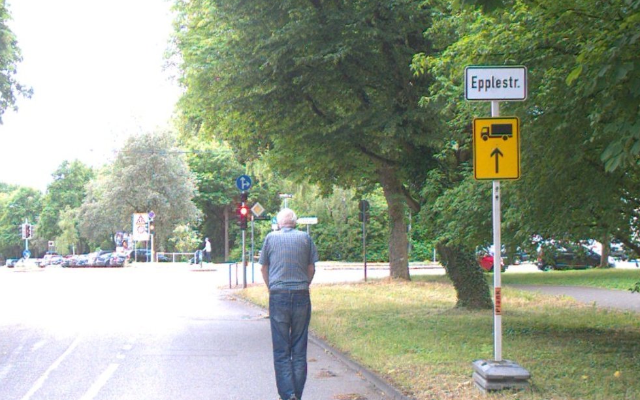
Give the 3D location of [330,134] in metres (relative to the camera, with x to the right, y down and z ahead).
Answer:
(0.21, -1.23, 21.00)

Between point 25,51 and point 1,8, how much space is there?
368 cm

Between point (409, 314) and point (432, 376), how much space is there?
8959mm

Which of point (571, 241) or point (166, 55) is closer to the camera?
point (571, 241)

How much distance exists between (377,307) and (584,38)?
1059cm

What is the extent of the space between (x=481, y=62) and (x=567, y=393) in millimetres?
3944

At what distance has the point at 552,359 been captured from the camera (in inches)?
504

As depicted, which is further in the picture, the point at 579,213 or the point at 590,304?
the point at 590,304

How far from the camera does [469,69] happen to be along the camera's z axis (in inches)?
415

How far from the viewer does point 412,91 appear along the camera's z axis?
61.6ft

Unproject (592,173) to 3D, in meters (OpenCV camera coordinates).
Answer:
(3.29, -0.30, 13.12)

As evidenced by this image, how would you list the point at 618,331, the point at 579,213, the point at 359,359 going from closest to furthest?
the point at 579,213, the point at 359,359, the point at 618,331

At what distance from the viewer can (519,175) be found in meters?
10.5

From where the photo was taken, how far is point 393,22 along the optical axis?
18250mm

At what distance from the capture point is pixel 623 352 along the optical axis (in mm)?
13416

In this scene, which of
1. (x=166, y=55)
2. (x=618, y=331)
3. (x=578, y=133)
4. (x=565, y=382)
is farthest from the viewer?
(x=166, y=55)

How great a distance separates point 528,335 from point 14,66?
44.4ft

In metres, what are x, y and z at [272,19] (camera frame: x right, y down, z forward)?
(-0.85, -3.05, 18.94)

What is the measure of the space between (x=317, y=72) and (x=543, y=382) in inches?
432

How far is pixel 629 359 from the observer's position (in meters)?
12.4

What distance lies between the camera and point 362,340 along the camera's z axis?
16.1m

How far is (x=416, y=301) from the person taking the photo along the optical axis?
23576mm

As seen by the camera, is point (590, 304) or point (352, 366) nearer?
point (352, 366)
